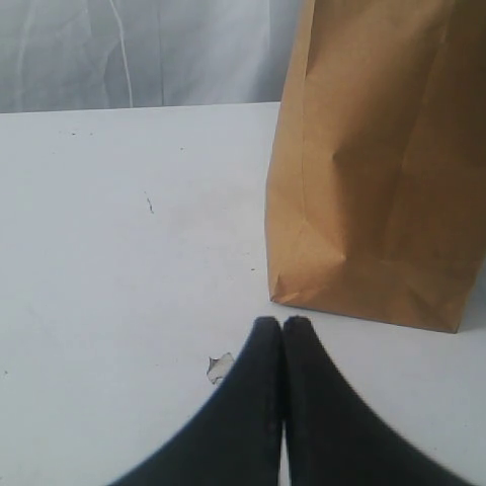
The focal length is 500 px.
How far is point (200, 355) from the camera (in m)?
0.33
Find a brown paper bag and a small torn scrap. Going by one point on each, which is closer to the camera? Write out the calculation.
Brown paper bag: at (413, 96), depth ≈ 26.4 cm
Small torn scrap: at (220, 367), depth ≈ 31.9 cm
Compare the depths: 26.4 < 31.9
Answer: brown paper bag
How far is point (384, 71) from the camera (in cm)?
25.7
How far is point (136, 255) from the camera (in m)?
0.42
